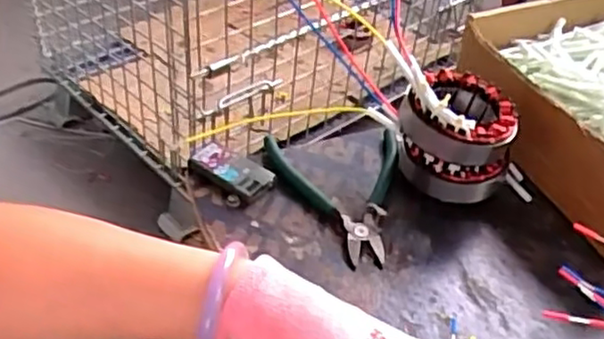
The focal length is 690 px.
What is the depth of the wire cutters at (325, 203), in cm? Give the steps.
Edge pixels: (384, 129), (384, 263)
Physical size ≈ 10.9 cm
Size in pixels = 263 - 129 = 134 px
Distance from the camera = focal length * physical size / size in pixels = 690 * 10.9 / 134 = 56.1 cm
